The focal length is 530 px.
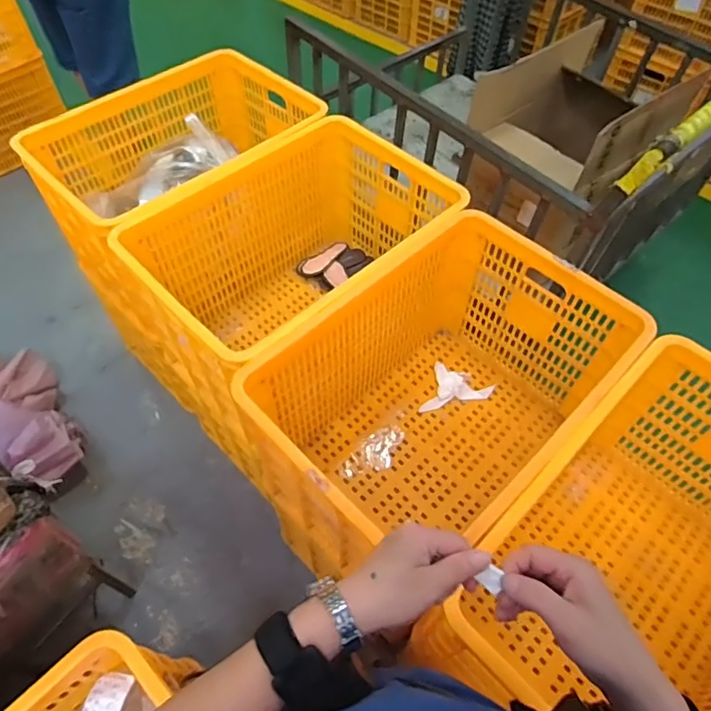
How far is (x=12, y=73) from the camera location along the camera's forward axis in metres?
2.168

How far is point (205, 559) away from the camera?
1.403m

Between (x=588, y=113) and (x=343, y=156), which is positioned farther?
(x=588, y=113)

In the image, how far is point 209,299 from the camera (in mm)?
1271

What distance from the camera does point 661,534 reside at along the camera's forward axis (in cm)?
106.2

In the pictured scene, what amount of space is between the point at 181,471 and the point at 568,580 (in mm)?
1311

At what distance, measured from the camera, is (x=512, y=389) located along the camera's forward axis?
1232 mm

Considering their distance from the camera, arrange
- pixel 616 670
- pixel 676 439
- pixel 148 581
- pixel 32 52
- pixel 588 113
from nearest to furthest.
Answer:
pixel 616 670
pixel 676 439
pixel 148 581
pixel 588 113
pixel 32 52

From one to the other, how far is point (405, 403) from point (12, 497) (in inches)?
30.19

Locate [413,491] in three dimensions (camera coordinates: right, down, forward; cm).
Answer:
(12.1, 28.3, 110.1)

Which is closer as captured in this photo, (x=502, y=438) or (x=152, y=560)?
(x=502, y=438)

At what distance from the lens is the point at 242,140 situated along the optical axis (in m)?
1.567

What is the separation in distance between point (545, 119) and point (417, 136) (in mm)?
525

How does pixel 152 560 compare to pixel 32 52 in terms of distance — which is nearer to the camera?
pixel 152 560

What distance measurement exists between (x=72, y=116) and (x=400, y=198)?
0.794 meters

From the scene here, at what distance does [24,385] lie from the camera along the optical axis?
1509mm

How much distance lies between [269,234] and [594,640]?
3.766 ft

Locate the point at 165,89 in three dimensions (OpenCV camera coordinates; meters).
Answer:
(-0.485, -0.676, 1.345)

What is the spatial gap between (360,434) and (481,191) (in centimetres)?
76.9

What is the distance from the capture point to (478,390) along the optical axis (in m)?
1.232

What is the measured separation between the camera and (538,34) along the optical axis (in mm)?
2286

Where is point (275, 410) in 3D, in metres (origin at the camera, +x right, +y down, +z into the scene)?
(-0.142, 0.097, 0.945)

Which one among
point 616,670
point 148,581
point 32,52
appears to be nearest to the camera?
point 616,670
